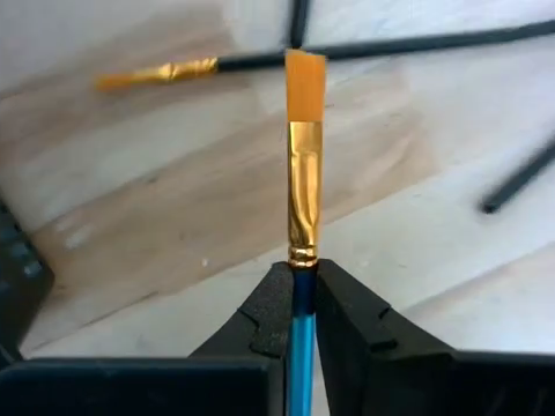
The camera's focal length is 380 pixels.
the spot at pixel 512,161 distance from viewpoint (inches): 5.2
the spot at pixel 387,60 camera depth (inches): 4.8
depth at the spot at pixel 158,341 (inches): 5.3
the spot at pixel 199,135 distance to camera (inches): 4.8
